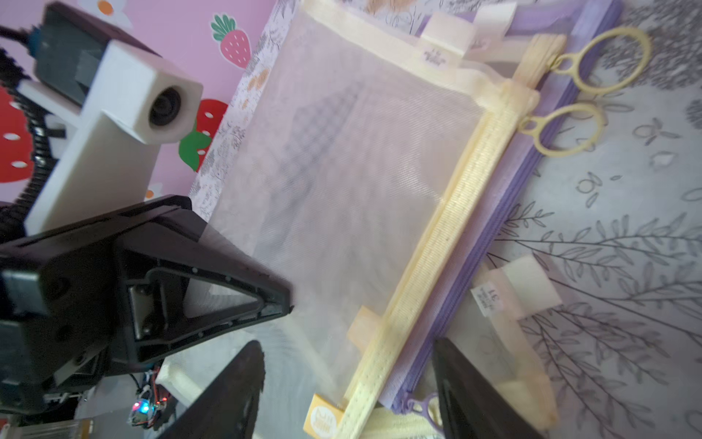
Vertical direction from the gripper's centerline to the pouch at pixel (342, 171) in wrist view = up
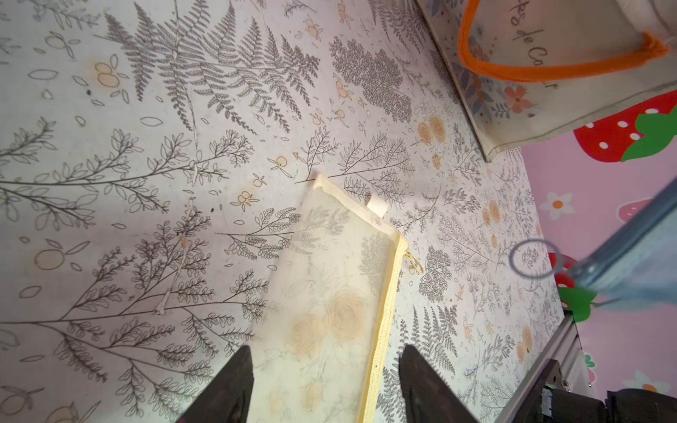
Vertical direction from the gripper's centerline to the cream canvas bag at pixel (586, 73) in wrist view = up
